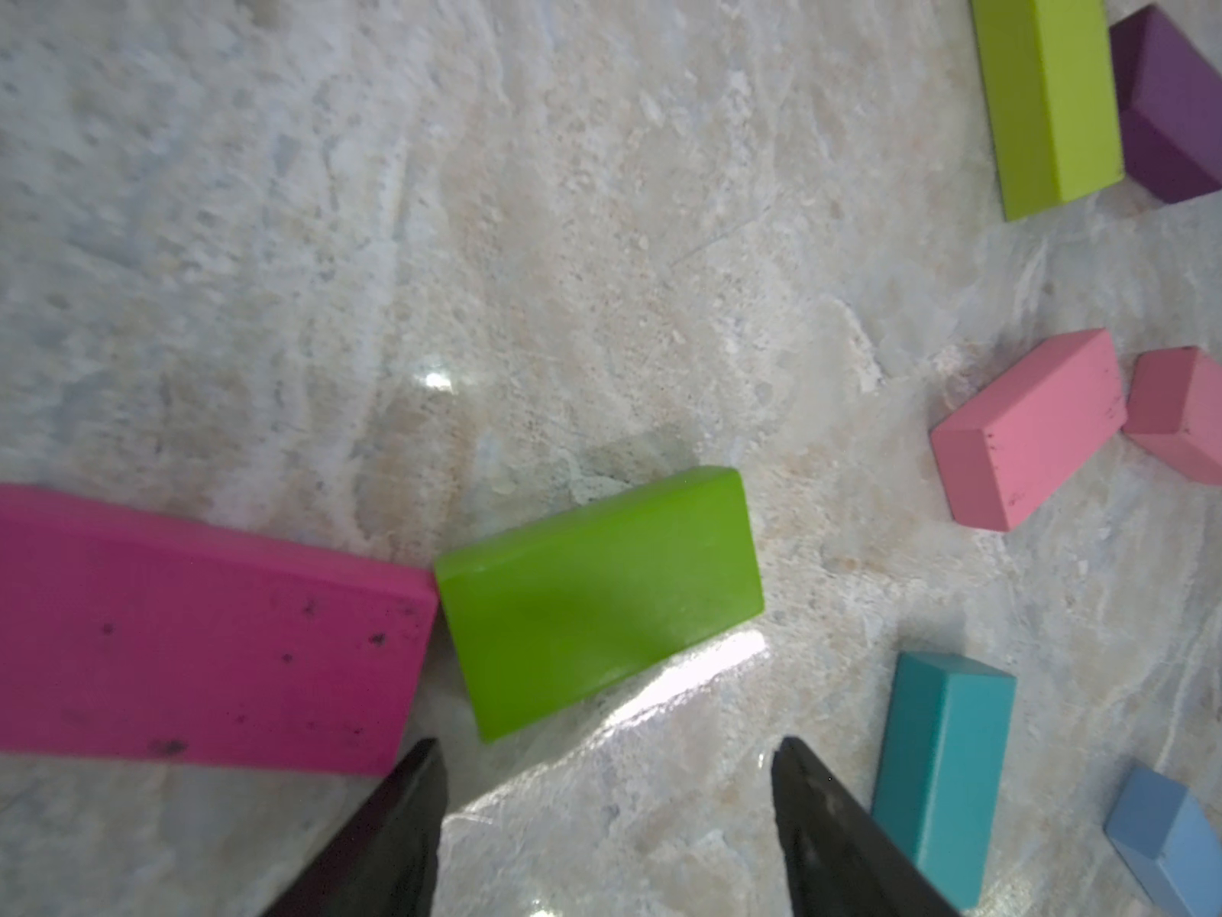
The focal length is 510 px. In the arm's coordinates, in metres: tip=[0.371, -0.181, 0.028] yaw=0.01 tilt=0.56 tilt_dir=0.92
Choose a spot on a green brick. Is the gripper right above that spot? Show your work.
Green brick: at (580, 597)
Where the gripper would land: (587, 718)
Error right in the picture ≈ -0.006 m
Error up in the picture ≈ 0.028 m
Picture right, in the arm's axes = (cos(yaw), sin(yaw)) = (cos(0.01), sin(0.01)) = (1.000, 0.010)
Picture up, in the arm's axes = (-sin(yaw), cos(yaw)) = (-0.010, 1.000)
Move = error right × picture right + error up × picture up = -0.006 × (1.000, 0.010) + 0.028 × (-0.010, 1.000) = (-0.006, 0.028) m
Target = tip + move = (0.371, -0.181) + (-0.006, 0.028) = (0.365, -0.153) m
Distance to move = √((-0.006)² + 0.028²) = 0.029 m
Lined up (within 0.02 m)? 0.029 ≥ 0.02, so no
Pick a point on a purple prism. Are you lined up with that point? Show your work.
Purple prism: at (1175, 97)
Where the gripper would land: (587, 718)
Error right in the picture ≈ 0.181 m
Error up in the picture ≈ 0.150 m
Picture right, in the arm's axes = (cos(yaw), sin(yaw)) = (cos(0.01), sin(0.01)) = (1.000, 0.010)
Picture up, in the arm's axes = (-sin(yaw), cos(yaw)) = (-0.010, 1.000)
Move = error right × picture right + error up × picture up = 0.181 × (1.000, 0.010) + 0.150 × (-0.010, 1.000) = (0.179, 0.152) m
Target = tip + move = (0.371, -0.181) + (0.179, 0.152) = (0.550, -0.029) m
Distance to move = √(0.179² + 0.152²) = 0.235 m
Lined up (within 0.02 m)? 0.235 ≥ 0.02, so no
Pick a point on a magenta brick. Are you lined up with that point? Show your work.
Magenta brick: at (96, 628)
Where the gripper would land: (587, 718)
Error right in the picture ≈ -0.072 m
Error up in the picture ≈ 0.032 m
Picture right, in the arm's axes = (cos(yaw), sin(yaw)) = (cos(0.01), sin(0.01)) = (1.000, 0.010)
Picture up, in the arm's axes = (-sin(yaw), cos(yaw)) = (-0.010, 1.000)
Move = error right × picture right + error up × picture up = -0.072 × (1.000, 0.010) + 0.032 × (-0.010, 1.000) = (-0.072, 0.031) m
Target = tip + move = (0.371, -0.181) + (-0.072, 0.031) = (0.299, -0.150) m
Distance to move = √((-0.072)² + 0.031²) = 0.078 m
Lined up (within 0.02 m)? 0.078 ≥ 0.02, so no
